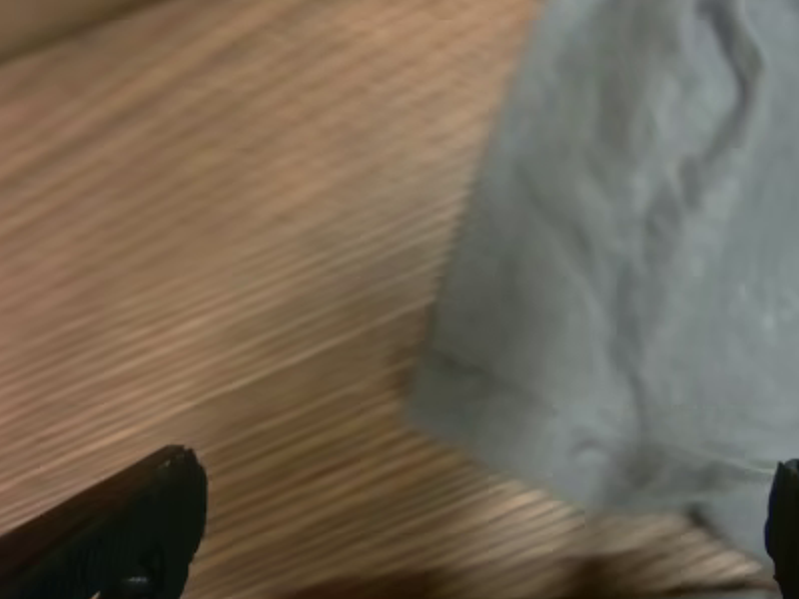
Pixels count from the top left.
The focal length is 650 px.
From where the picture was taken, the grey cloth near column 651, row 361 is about 183mm away.
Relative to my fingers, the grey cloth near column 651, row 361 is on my right.
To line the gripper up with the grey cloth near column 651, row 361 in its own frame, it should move 46mm right and 35mm down.
